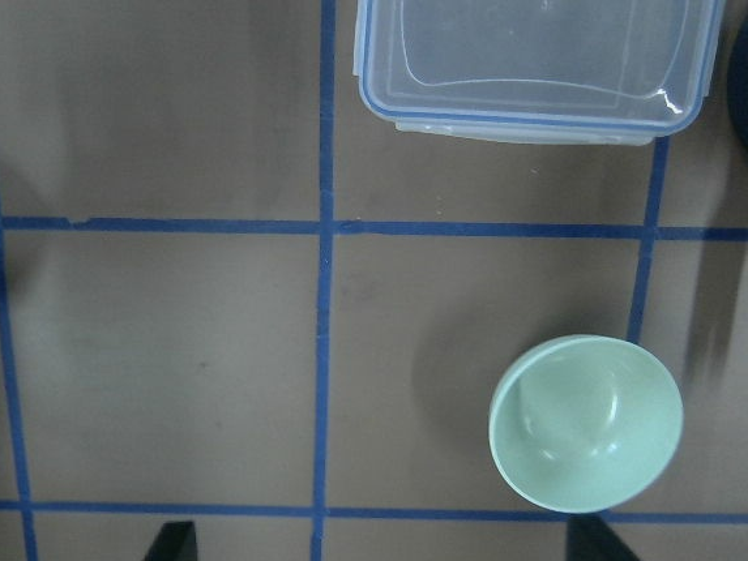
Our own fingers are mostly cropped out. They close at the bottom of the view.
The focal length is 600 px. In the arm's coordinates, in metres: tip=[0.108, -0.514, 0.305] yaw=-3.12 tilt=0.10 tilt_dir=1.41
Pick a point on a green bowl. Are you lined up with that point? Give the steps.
Green bowl: at (586, 411)
Where the gripper would land: (356, 313)
Error right in the picture ≈ 0.181 m
Error up in the picture ≈ -0.082 m
Picture right, in the arm's axes = (cos(yaw), sin(yaw)) = (cos(-3.12), sin(-3.12)) = (-1.000, -0.022)
Picture up, in the arm's axes = (-sin(yaw), cos(yaw)) = (0.022, -1.000)
Move = error right × picture right + error up × picture up = 0.181 × (-1.000, -0.022) + (-0.082) × (0.022, -1.000) = (-0.183, 0.078) m
Target = tip + move = (0.108, -0.514) + (-0.183, 0.078) = (-0.075, -0.436) m
Distance to move = √((-0.183)² + 0.078²) = 0.199 m
Lined up (within 0.02 m)? 0.199 ≥ 0.02, so no
